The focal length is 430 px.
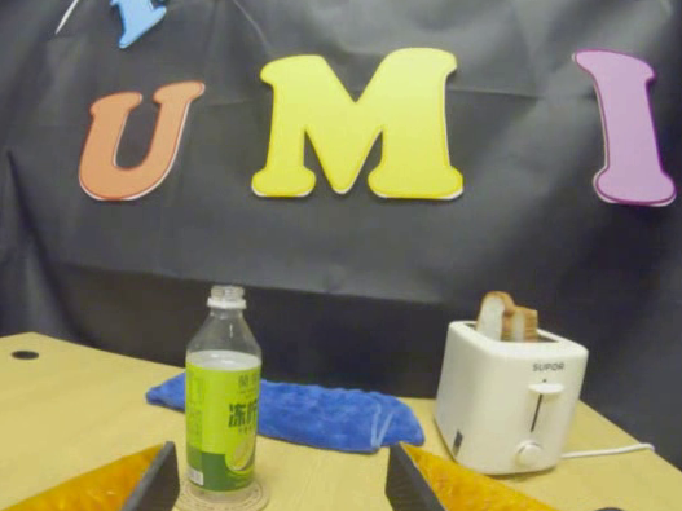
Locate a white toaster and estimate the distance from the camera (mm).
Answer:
(507, 395), 368 mm

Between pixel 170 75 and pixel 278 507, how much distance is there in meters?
0.984

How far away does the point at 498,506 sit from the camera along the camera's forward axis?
92 millimetres

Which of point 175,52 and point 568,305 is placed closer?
point 568,305

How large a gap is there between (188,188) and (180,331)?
0.318 meters

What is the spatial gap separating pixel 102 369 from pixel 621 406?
909mm

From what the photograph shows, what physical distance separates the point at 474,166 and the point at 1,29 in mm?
1508

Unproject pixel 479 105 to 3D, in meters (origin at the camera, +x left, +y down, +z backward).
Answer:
(-0.238, -0.285, -0.633)

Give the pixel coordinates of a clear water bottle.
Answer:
[221,395]

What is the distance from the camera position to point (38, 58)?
988 millimetres

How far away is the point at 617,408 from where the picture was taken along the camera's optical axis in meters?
0.531

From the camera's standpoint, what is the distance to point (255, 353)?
324 millimetres

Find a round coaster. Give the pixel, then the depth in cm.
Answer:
(225, 509), 29.3 cm

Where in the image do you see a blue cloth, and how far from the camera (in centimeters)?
[287, 414], 50.5 centimeters

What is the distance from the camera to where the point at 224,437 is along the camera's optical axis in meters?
0.298

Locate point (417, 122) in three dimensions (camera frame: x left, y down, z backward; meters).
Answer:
(-0.133, -0.255, -0.663)

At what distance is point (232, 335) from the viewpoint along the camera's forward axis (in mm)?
316

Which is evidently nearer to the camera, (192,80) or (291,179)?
(291,179)

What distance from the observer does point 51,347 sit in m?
0.719

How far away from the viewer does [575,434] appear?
0.470 meters

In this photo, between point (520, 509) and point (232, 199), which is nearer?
point (520, 509)
